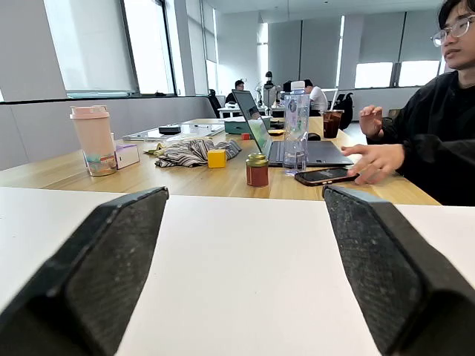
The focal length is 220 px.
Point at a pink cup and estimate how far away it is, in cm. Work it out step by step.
Position in the image: (91, 120)
Edge pixels: (88, 107), (97, 176)
Size in the image = sqrt((97 - 88)^2 + (176 - 107)^2) = 70 px
True size: about 18.2 cm
Depth = focal length * true size / size in the image = 220 * 18.2 / 70 = 57.2 cm
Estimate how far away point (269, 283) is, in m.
0.235
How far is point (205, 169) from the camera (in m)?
0.661
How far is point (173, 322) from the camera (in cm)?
19.9
